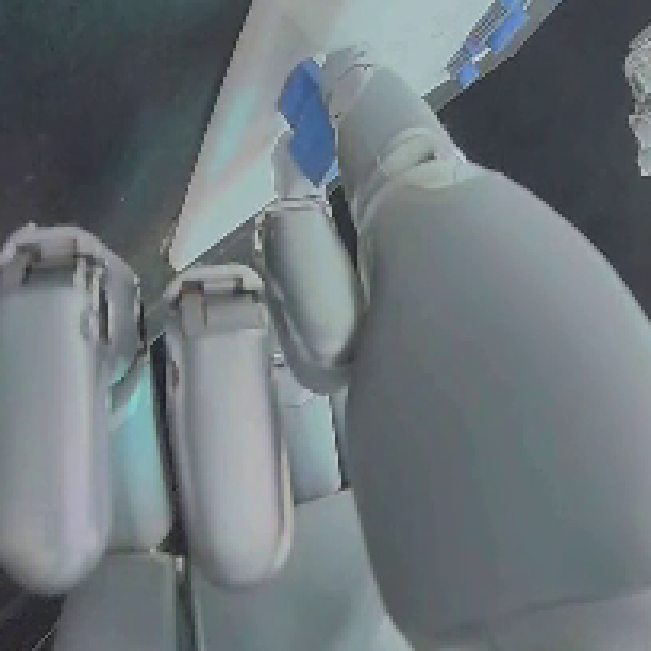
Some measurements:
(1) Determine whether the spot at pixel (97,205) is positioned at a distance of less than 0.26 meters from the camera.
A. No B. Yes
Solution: B. Yes
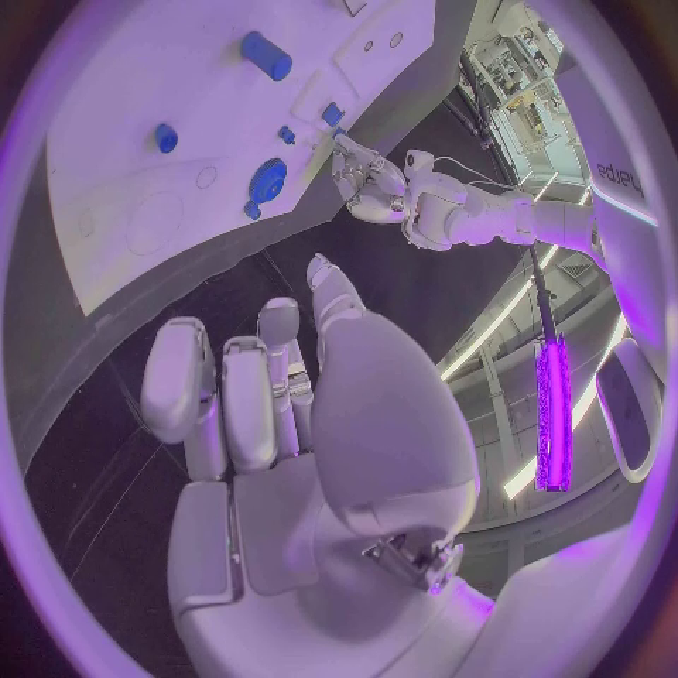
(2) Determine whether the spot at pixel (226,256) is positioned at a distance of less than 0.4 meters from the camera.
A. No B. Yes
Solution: B. Yes
